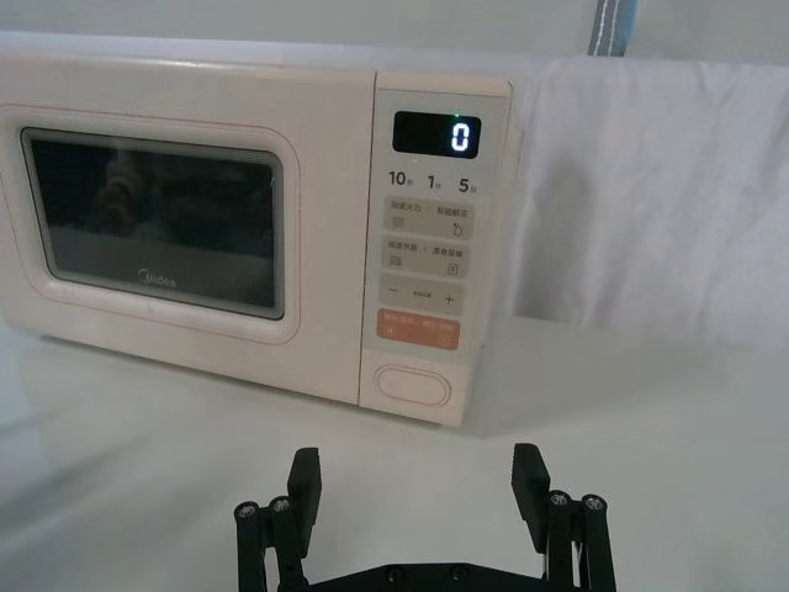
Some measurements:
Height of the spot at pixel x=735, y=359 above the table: 0mm
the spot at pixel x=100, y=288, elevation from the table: 68mm
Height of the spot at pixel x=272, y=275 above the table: 107mm
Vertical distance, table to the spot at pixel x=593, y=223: 105mm
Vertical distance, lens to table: 243mm
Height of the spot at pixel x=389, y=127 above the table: 220mm
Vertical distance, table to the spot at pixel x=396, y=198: 178mm
